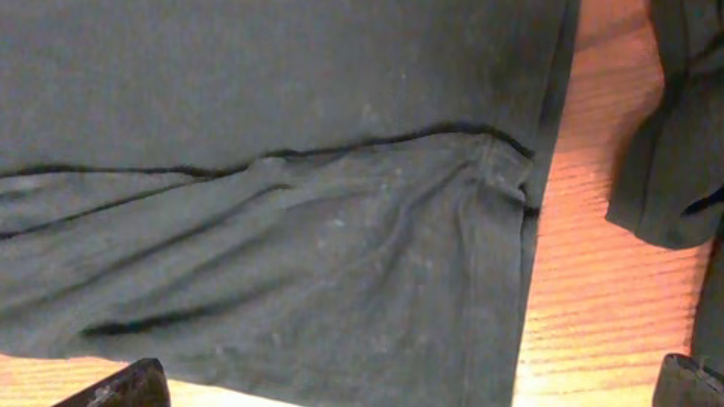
Tell me how far into the scene the point at (253, 352) sits, measured from the camera. Reply in plain English.
It's about 266 mm away.
Can you tell how far the point at (174, 76) is from the camera? Reply in plain English.
The depth is 288 mm.
What's the camera depth reading for the point at (648, 95)? Reply in plain English.
The camera is 221 mm from the point at (648, 95).
Say which is more distant from the camera: the point at (252, 349) or the point at (563, 179). Reply in plain English.
My answer is the point at (252, 349).
distance camera the point at (404, 220)
Reply in plain English.
The depth is 249 mm.
Determine the distance from the point at (253, 352) to the point at (174, 76). Reply in plain English.
The distance is about 159 mm.
At what distance from the camera does the point at (622, 310) appear? Reply in plain English.
219 mm.
